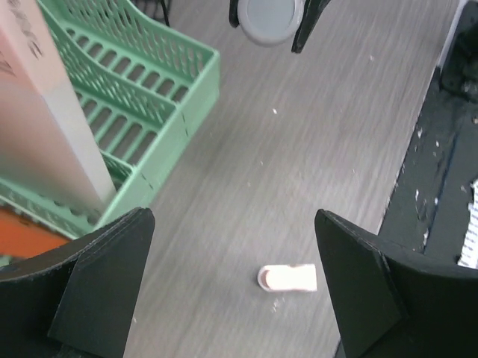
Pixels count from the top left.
The left-right offset of the grey cap with respect to the end effector is 19 millimetres right.
The pale folder sits 166 millimetres from the gripper's fingertips.
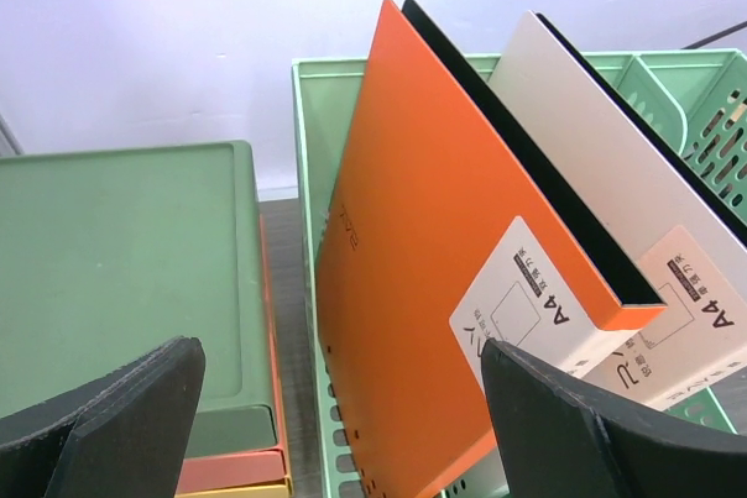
The left-right offset of the orange folder near (459,244) with respect to the end effector is 57 millimetres right.
The pale folder near (670,225) sits 171 millimetres from the gripper's fingertips.
